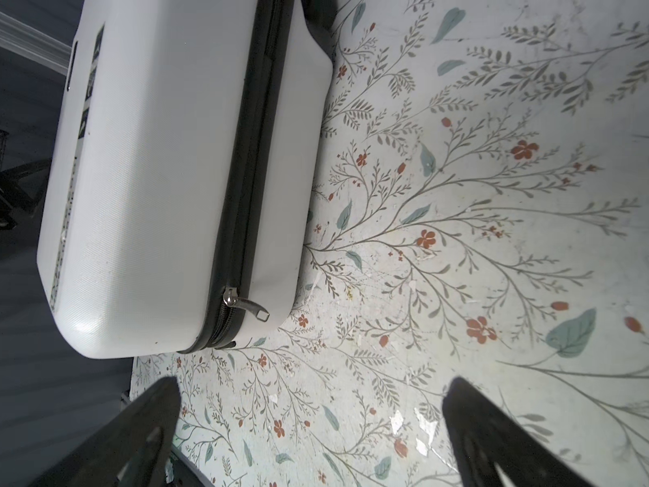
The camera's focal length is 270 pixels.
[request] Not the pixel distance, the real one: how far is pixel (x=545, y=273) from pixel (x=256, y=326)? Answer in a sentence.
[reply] From pixel (x=545, y=273) to pixel (x=256, y=326) it is 23.9 cm.
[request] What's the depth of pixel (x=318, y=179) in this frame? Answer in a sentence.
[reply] Relative to the camera, pixel (x=318, y=179) sits at a depth of 32.9 cm.
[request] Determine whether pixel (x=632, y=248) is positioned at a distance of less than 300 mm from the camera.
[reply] yep
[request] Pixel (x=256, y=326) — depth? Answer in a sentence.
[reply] Measured from the camera, pixel (x=256, y=326) is 27.4 cm away.
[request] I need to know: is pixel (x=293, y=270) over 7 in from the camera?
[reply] yep
